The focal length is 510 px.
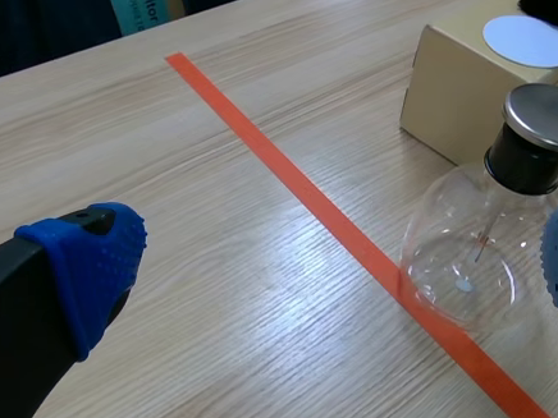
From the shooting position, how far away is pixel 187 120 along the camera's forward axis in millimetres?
466

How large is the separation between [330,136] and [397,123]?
6.5 cm

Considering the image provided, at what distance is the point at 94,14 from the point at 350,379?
0.509m

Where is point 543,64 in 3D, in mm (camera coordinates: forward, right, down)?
(341, 186, -102)

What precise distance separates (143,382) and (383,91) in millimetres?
342

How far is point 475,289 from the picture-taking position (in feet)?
1.126

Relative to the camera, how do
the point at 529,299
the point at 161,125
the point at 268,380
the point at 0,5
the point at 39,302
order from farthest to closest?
1. the point at 0,5
2. the point at 161,125
3. the point at 529,299
4. the point at 268,380
5. the point at 39,302

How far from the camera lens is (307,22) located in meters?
0.572

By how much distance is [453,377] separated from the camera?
12.11 inches

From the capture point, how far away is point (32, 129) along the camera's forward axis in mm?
458

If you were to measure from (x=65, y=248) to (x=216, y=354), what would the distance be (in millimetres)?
251

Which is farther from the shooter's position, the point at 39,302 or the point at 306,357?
the point at 306,357

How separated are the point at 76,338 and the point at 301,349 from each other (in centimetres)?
24.5

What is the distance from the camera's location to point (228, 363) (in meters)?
0.318

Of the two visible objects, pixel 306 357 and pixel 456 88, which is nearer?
pixel 306 357

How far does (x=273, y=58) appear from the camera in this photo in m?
0.528

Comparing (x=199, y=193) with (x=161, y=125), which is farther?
(x=161, y=125)

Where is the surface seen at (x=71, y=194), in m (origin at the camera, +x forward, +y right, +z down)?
(0.409, -0.165, -0.011)

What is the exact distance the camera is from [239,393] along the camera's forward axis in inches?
12.05

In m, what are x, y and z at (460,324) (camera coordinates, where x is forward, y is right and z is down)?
(0.326, 0.120, 0.076)

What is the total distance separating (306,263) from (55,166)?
0.751 feet

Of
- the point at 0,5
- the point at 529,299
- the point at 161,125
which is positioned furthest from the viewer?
the point at 0,5

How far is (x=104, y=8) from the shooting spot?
601mm
